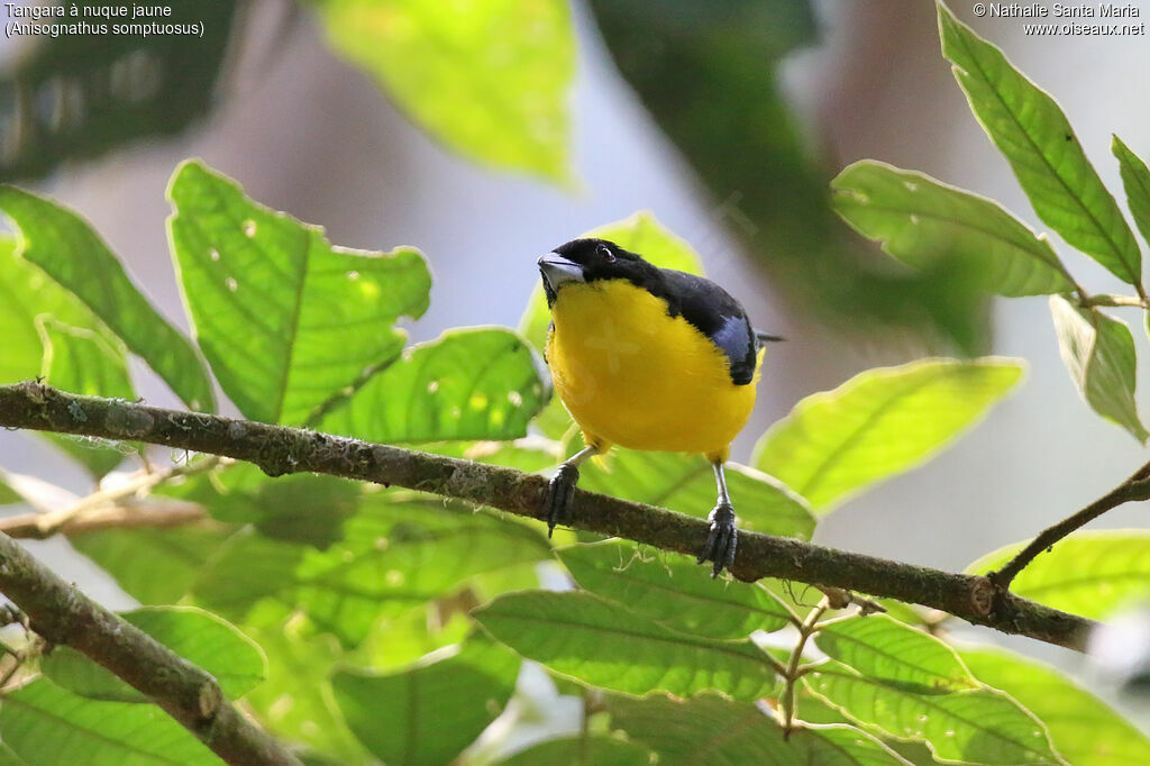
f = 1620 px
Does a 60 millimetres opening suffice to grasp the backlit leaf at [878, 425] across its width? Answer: yes
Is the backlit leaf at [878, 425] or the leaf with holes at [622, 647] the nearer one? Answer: the leaf with holes
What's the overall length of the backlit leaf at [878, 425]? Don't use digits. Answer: eighty-nine millimetres
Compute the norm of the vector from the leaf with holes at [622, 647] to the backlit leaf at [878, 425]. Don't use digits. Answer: one hundred twenty-five millimetres
